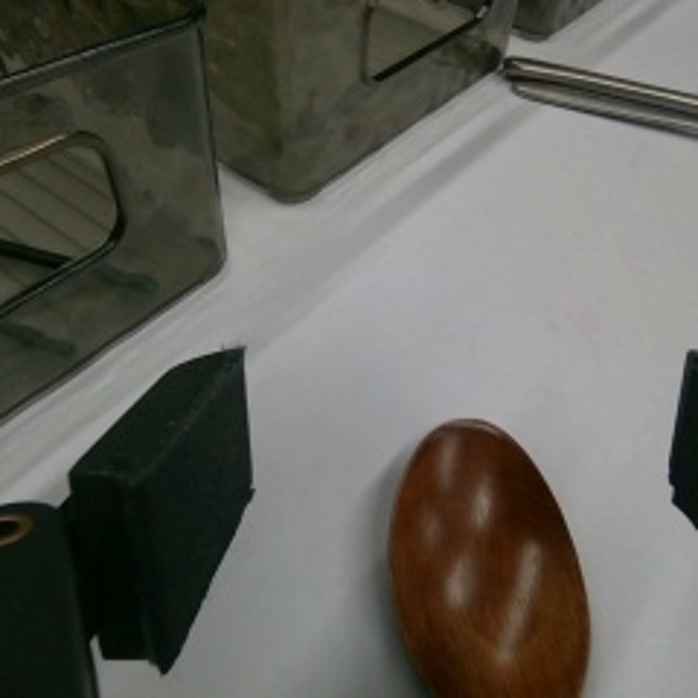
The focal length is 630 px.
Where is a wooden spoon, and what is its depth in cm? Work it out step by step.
Location: (490, 559)
Edges: (388, 558), (577, 558)
Size in pixels = 577 − 388 = 189 px
True size ≈ 4.2 cm
Distance = focal length × true size / size in pixels = 630 × 4.2 / 189 = 14.0 cm
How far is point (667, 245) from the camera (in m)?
0.228
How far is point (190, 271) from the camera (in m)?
0.185
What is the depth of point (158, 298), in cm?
18.0
